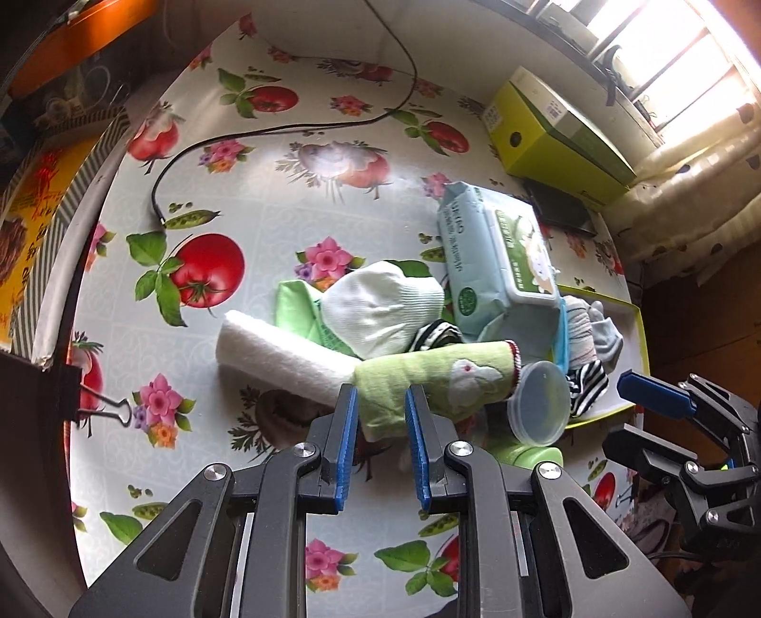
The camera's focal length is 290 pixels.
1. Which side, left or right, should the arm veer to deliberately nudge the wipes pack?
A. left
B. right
B
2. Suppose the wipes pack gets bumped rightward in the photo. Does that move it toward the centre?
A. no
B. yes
A
